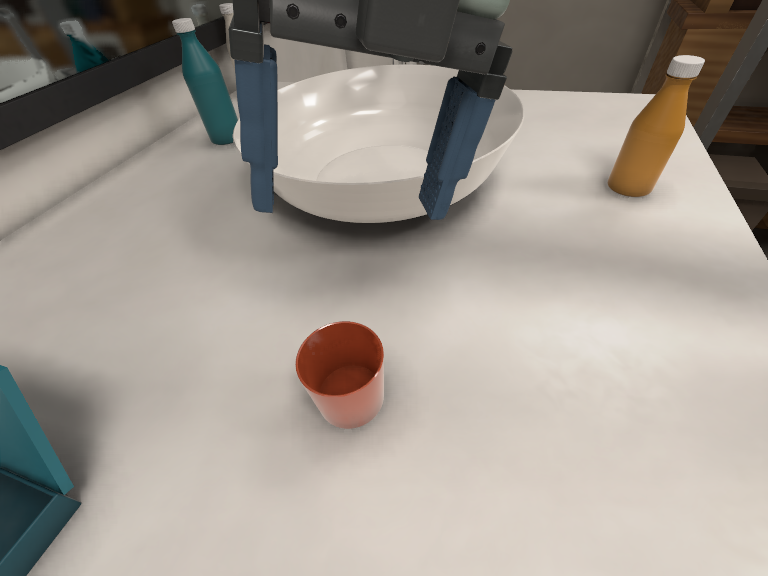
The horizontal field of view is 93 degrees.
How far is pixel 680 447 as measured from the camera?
1.028 ft

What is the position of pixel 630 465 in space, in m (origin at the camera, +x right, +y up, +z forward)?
(0.208, -0.149, 0.306)

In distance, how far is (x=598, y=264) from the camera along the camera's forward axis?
1.542 ft

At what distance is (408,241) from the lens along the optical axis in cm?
52.9

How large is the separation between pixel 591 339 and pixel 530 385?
0.094 meters

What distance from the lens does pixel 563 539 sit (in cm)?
27.5

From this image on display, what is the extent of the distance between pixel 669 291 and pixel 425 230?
1.022 feet

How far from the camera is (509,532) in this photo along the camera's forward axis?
28.0cm

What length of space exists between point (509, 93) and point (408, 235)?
0.288 meters

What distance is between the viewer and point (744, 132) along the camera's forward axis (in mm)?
1493

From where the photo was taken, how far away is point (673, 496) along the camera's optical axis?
0.948 ft

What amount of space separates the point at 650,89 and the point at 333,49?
1.388 m

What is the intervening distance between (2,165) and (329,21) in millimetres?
757

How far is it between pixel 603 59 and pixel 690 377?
7.310 feet

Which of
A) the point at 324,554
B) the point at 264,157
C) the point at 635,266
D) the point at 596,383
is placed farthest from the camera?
the point at 635,266

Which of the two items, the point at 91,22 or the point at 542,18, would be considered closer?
the point at 91,22

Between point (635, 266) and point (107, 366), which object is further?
point (635, 266)

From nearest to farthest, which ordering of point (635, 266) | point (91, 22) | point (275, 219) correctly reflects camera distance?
point (635, 266)
point (275, 219)
point (91, 22)

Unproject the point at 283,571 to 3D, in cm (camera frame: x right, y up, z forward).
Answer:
(-7.6, -21.3, 27.3)

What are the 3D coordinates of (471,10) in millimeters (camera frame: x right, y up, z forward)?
(35, 113, 148)

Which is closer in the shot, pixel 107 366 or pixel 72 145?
pixel 107 366

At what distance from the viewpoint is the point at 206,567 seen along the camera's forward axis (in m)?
0.279

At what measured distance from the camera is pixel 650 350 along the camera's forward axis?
379mm
